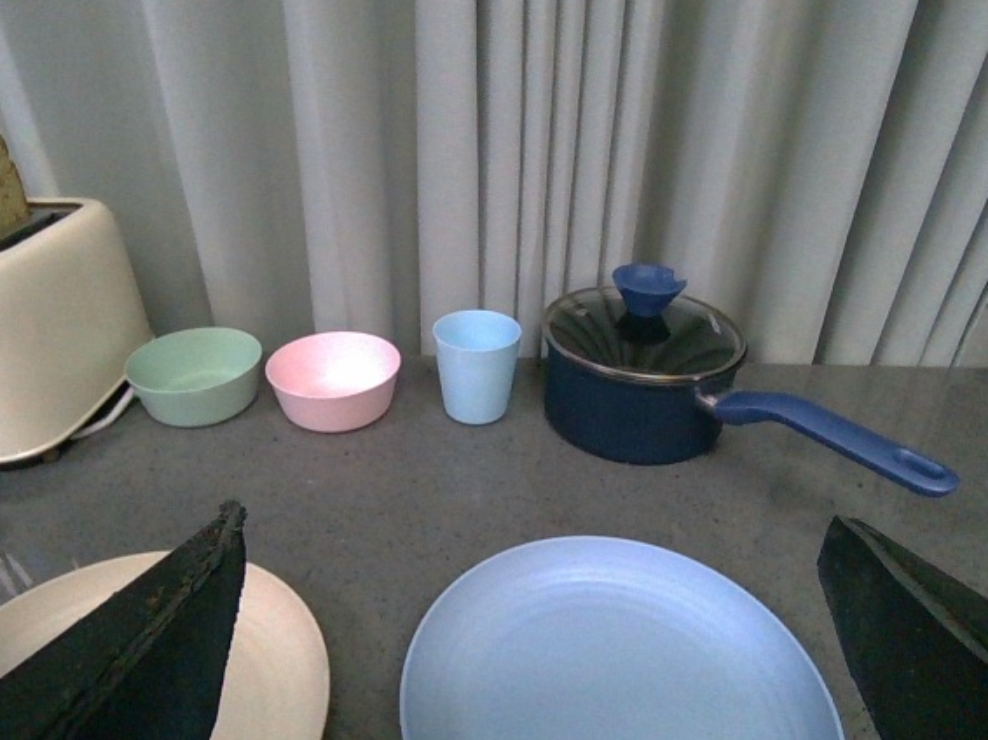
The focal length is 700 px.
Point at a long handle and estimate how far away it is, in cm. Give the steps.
Location: (837, 440)
Opposite edges: (714, 392), (957, 481)
Size in the image = √((957 − 714)² + (481 − 392)²) = 259 px
Real size ≈ 17.0 cm
Distance from the camera = focal length × real size / size in the image = 700 × 17.0 / 259 = 45.9 cm
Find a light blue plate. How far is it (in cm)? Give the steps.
Location: (618, 676)
Opposite edges: (404, 663), (812, 663)
Size in the image = 812 − 404 = 408 px
Real size ≈ 22.4 cm
Distance from the camera = focal length × real size / size in the image = 700 × 22.4 / 408 = 38.4 cm
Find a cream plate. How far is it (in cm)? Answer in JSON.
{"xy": [269, 669], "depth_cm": 38.0}
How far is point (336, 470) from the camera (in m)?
0.56
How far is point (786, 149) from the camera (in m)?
0.65
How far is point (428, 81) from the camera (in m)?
0.58
